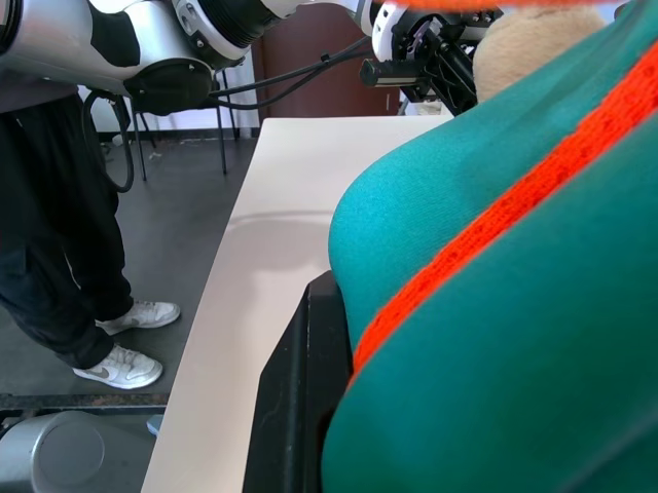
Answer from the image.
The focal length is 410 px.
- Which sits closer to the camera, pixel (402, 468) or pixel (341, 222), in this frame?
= pixel (402, 468)
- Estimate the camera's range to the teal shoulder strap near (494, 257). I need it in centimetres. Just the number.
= 5.3
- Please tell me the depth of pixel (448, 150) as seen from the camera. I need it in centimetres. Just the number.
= 7.3
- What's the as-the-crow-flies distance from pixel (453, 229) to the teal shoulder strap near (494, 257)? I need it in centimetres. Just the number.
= 1.1
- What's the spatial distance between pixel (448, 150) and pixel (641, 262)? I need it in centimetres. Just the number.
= 3.8
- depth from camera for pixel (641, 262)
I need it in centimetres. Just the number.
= 4.3
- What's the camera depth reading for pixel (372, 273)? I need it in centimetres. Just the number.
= 6.7
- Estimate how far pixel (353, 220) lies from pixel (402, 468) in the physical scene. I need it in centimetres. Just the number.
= 4.1
